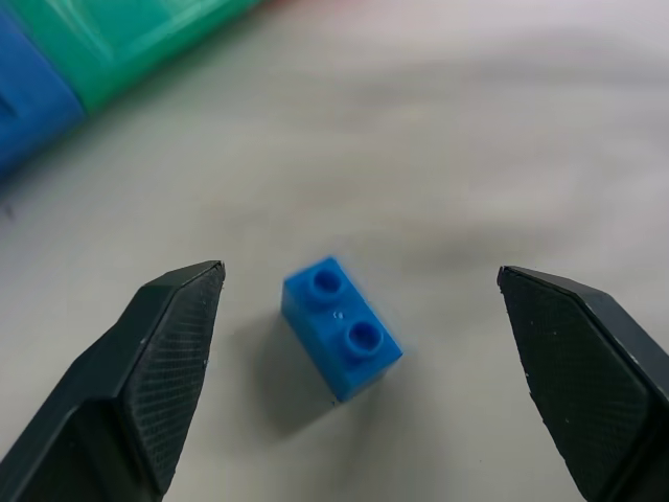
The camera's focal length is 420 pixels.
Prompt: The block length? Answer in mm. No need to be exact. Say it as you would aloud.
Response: Thirty-five millimetres

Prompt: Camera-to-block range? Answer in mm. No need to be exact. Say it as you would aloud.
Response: One hundred eleven millimetres

